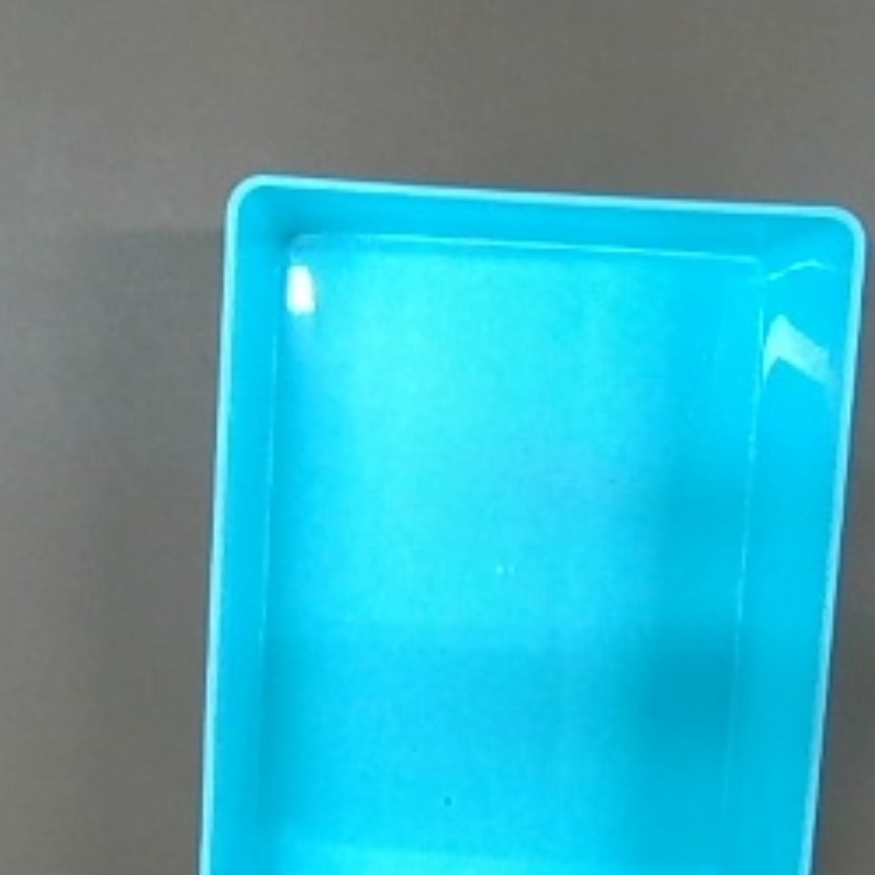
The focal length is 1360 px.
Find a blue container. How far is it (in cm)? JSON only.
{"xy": [533, 432], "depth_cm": 62.2}
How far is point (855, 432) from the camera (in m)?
0.62
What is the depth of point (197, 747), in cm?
63.3
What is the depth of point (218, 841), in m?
0.55
